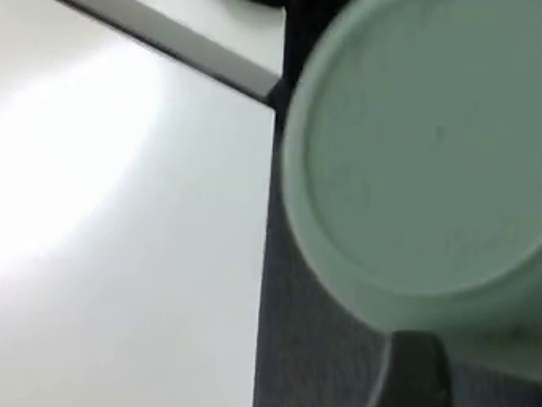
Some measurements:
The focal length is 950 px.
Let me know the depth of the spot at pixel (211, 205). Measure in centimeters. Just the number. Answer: 76.3
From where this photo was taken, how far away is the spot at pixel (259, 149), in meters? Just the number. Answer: 0.849
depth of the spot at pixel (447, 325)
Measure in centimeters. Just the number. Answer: 13.8
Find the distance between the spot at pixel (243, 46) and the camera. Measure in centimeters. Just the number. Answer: 87.2
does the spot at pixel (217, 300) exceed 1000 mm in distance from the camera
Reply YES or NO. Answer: NO
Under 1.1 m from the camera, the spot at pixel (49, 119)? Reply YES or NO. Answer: YES
